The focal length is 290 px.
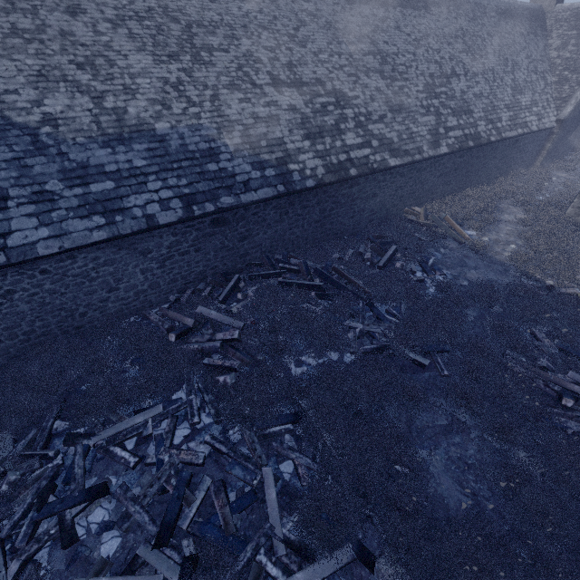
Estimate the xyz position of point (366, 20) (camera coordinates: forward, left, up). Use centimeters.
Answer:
(1337, -353, 1243)

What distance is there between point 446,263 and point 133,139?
1136 cm

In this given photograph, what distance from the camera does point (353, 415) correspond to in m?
6.50

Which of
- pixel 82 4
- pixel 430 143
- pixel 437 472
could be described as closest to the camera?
pixel 437 472

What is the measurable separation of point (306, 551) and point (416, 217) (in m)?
13.1

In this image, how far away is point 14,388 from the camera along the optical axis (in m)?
6.84

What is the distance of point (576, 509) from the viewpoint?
5047 millimetres

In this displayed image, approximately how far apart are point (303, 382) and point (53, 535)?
16.9 feet

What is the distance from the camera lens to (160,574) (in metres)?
4.48

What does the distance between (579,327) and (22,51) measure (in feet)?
54.6

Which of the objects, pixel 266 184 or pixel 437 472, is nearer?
pixel 437 472

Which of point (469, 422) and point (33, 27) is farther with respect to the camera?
point (33, 27)

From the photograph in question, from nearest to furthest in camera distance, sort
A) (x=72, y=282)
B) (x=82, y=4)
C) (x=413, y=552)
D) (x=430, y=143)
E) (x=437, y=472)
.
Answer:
(x=413, y=552) → (x=437, y=472) → (x=72, y=282) → (x=82, y=4) → (x=430, y=143)

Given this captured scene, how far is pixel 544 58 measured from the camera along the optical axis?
19828 millimetres

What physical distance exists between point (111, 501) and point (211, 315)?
4.51 meters

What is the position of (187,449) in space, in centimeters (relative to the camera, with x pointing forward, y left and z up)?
(602, 214, -330)

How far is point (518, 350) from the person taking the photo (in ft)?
25.5

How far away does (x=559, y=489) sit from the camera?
17.5 ft

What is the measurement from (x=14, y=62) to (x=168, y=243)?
214 inches

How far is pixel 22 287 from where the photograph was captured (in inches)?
270

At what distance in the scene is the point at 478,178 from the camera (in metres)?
16.9

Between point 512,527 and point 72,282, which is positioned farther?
point 72,282

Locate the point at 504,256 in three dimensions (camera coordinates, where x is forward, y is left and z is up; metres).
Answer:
(11.80, -8.72, 1.38)
